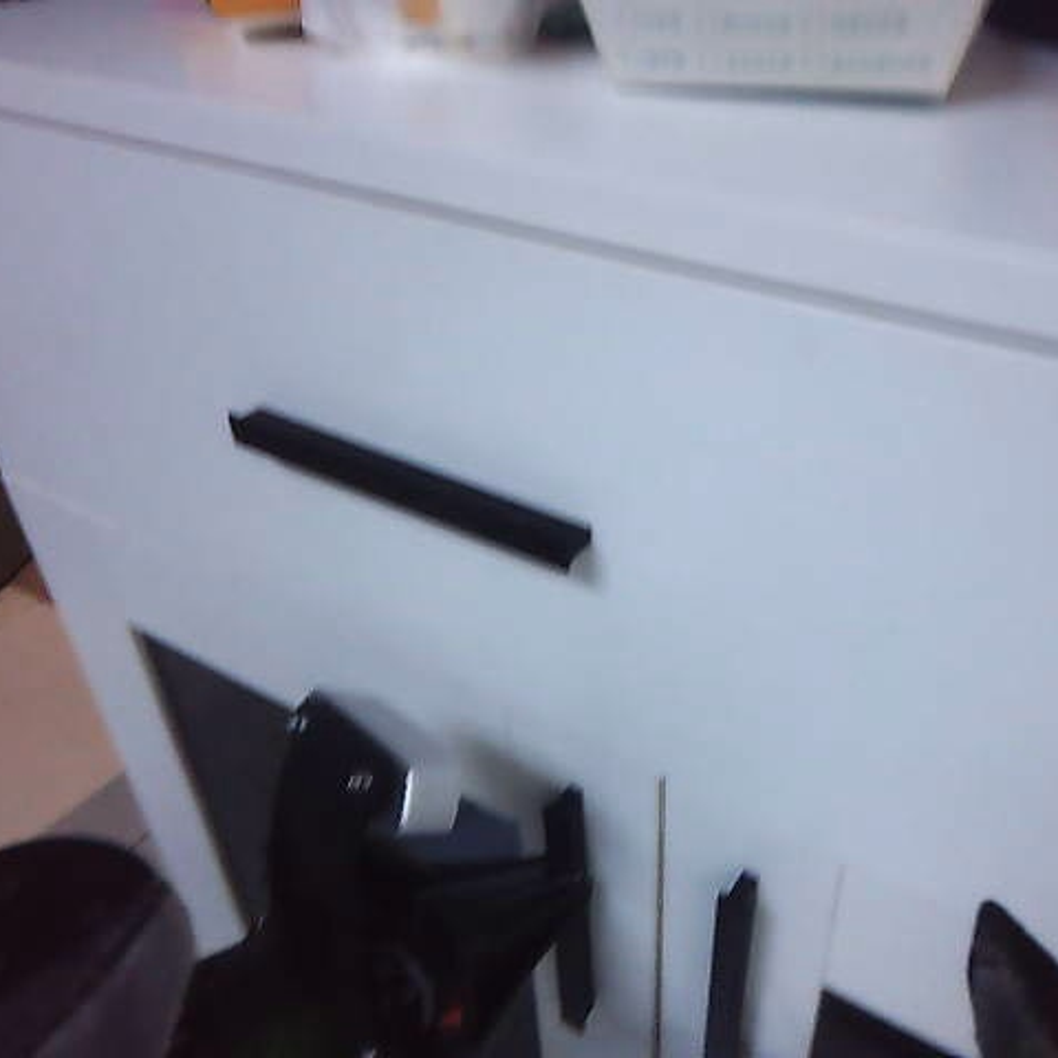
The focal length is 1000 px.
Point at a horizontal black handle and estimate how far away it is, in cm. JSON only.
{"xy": [402, 488], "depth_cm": 33.4}
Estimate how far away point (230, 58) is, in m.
0.359
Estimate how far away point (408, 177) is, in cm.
28.2
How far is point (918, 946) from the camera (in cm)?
33.1
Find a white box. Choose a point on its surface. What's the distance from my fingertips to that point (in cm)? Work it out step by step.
Where the fingertips would meet: pixel (573, 916), depth ≈ 9.6 cm
White box: pixel (787, 45), depth ≈ 29.6 cm
Forward = object depth − fingertip depth = 29.6 − 9.6 = 20.0 cm
Right of the fingertips ≈ 4.4 cm
Down from the fingertips ≈ -17.9 cm
Distance = √(forward² + right² + down²) = √(20.0² + 4.4² + (-17.9)²) = 27.2 cm
